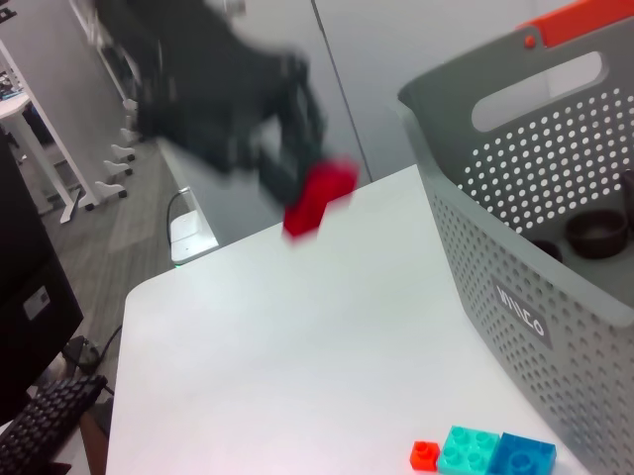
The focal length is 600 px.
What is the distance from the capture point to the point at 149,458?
46.8cm

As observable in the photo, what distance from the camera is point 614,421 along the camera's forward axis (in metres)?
0.266

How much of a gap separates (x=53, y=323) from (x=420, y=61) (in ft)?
2.119

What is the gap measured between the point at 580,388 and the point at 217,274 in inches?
18.29

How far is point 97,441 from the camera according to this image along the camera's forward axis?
91.1 cm

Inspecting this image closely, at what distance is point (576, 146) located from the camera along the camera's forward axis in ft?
1.566

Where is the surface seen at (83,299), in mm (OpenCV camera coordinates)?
(-948, 237, 2392)

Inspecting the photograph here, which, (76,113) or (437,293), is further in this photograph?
(76,113)

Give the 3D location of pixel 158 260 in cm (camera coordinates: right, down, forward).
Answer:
(-67.1, 8.6, 244.0)

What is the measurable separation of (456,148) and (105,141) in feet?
12.469

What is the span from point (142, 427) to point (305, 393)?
14.7 centimetres

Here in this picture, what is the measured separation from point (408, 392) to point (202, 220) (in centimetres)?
170.4

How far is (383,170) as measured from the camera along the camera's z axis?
0.882 metres

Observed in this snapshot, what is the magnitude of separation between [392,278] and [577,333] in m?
0.296

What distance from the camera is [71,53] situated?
4011 mm

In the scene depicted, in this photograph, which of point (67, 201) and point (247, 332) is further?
point (67, 201)

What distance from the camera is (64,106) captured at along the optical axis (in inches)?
136.42

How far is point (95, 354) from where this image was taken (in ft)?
6.313

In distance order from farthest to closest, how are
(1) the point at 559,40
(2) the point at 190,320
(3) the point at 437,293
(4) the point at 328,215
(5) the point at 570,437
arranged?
(4) the point at 328,215
(2) the point at 190,320
(3) the point at 437,293
(1) the point at 559,40
(5) the point at 570,437

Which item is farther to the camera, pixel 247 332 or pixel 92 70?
pixel 92 70

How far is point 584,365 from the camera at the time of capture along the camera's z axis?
26.9 cm

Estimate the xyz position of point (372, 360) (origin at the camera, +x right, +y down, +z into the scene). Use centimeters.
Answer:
(3.9, 9.5, 47.0)

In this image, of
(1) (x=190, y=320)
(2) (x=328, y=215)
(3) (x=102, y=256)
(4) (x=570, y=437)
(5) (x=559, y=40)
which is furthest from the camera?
(3) (x=102, y=256)
